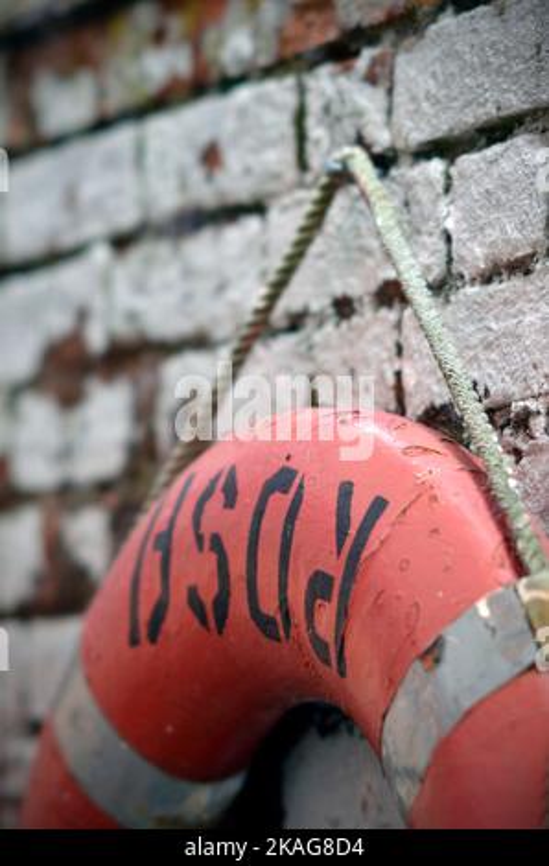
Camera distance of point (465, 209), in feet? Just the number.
5.3

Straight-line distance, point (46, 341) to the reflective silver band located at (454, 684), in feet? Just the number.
3.1

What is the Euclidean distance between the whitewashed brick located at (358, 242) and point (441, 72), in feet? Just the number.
0.5

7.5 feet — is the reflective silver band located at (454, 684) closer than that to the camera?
yes

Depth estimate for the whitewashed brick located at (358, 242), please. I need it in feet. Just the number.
5.7

